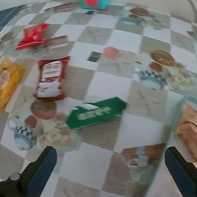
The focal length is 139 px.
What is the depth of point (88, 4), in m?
0.292
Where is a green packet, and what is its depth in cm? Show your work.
Position in the image: (97, 113)
Edge pixels: (66, 120), (127, 103)
Span in the image = √((127 - 66)² + (120 - 103)²) = 63 px
Real span ≈ 7.9 cm
Distance from the camera = focal length · real span / span in the image = 139 · 7.9 / 63 = 17.4 cm
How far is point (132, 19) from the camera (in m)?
0.292
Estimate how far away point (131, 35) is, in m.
0.269
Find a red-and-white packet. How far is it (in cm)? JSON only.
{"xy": [51, 78], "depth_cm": 20.5}
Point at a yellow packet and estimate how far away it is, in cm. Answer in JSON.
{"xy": [3, 83], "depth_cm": 18.9}
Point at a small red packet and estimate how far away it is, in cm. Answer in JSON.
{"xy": [34, 36], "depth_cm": 22.9}
